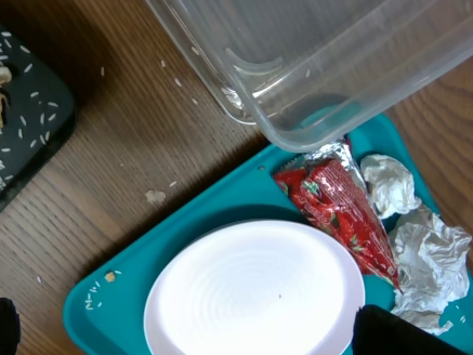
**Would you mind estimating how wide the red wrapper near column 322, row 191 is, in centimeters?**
3.5 cm

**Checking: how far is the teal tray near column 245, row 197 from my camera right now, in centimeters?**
27.4 cm

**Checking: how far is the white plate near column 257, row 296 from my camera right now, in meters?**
0.304 m

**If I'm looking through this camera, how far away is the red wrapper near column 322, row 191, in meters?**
0.247 m

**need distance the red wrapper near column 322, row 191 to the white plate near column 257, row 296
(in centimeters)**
11.2 cm

